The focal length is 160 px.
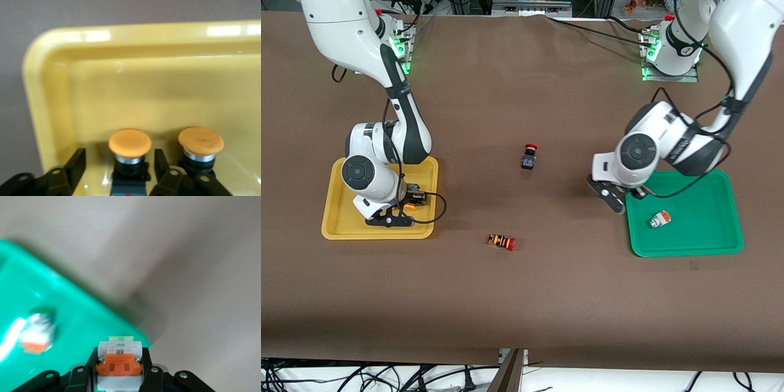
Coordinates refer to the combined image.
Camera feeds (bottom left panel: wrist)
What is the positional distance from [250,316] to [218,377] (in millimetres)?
131

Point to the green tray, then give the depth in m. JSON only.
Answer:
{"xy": [21, 285], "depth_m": 0.232}

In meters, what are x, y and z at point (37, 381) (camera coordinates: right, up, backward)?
(-0.058, -0.055, -0.100)

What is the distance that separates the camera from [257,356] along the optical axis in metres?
0.283

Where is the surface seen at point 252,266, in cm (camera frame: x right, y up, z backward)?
(17.2, 3.9, -22.7)

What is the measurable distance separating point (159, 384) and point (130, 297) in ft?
0.509

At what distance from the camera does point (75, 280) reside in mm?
230

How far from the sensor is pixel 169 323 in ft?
0.843

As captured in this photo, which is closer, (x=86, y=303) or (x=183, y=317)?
(x=86, y=303)

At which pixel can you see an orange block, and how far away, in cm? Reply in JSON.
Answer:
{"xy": [120, 366], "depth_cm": 12.0}

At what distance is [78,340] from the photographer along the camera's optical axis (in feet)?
0.873

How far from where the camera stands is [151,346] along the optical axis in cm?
27.1

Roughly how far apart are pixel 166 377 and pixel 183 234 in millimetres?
174

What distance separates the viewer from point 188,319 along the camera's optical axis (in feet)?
0.837

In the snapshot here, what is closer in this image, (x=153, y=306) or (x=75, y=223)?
(x=75, y=223)

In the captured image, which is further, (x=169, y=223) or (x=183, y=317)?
(x=183, y=317)

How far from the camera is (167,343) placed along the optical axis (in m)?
0.270

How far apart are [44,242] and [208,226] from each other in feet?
0.703

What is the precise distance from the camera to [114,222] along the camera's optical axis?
20.5 cm
